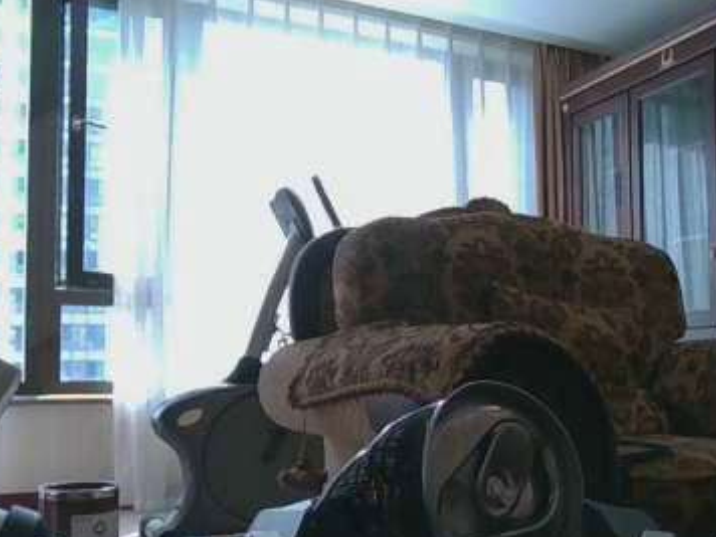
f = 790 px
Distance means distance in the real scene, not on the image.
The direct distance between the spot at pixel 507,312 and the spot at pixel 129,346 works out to 1.92 meters.
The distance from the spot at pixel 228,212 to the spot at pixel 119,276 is 0.54 meters.
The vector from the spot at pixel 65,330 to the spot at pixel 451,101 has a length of 2.08 meters.
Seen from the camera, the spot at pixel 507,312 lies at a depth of 1.71 meters.
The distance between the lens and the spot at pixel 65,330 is 3.31 meters.
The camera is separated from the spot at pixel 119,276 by 3.19 meters.
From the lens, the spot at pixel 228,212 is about 3.45 meters away.
